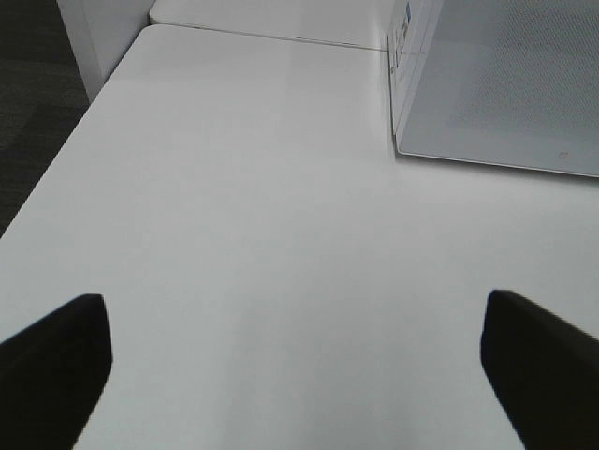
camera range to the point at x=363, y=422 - 336 millimetres.
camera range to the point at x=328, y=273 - 421 millimetres.
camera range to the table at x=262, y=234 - 446 millimetres.
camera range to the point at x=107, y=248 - 425 millimetres.
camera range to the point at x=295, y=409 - 340 millimetres.
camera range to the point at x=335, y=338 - 378 millimetres.
